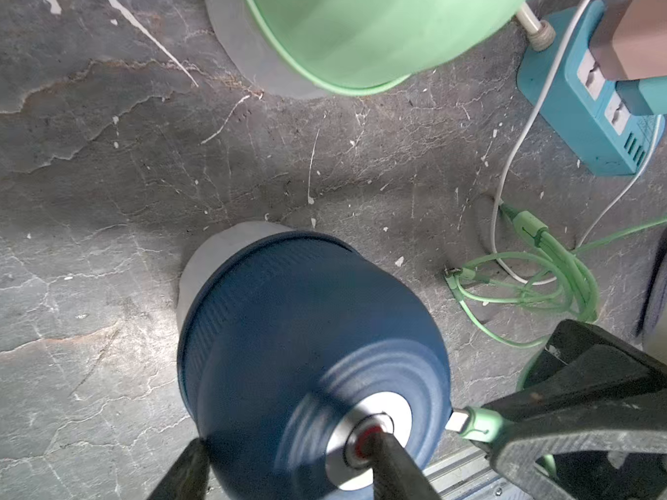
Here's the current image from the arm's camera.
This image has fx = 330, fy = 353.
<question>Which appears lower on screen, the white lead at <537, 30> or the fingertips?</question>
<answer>the fingertips</answer>
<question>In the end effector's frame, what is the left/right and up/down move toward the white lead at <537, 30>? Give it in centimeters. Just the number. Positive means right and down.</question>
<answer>(16.3, -12.1)</answer>
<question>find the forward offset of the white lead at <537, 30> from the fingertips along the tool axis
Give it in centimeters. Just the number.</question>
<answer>19.9</answer>
